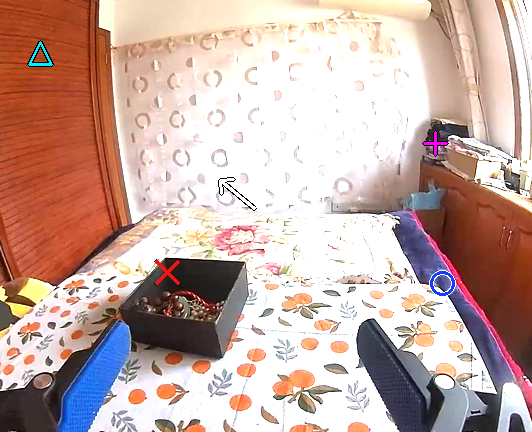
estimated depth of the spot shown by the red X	0.39 m
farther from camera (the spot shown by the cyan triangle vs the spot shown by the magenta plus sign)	The spot shown by the magenta plus sign
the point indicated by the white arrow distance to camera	2.22 m
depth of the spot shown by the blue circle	0.81 m
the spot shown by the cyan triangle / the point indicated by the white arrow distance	1.65 m
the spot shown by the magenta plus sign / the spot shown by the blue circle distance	1.46 m
